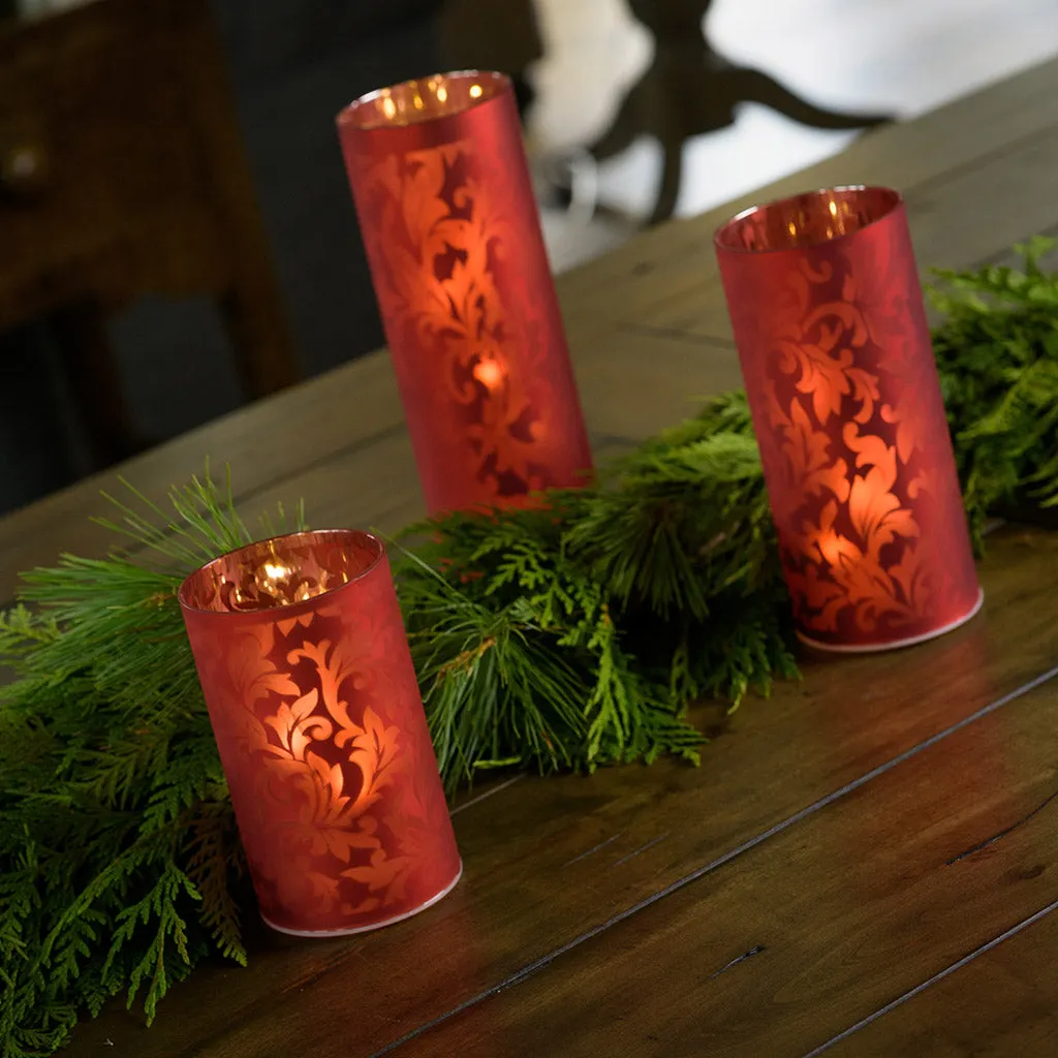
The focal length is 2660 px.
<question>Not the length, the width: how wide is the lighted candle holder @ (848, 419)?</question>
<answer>Approx. 0.09m.</answer>
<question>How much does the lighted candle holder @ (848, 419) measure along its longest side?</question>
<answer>Approx. 0.21m.</answer>
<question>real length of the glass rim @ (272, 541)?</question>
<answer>Approx. 0.09m.</answer>
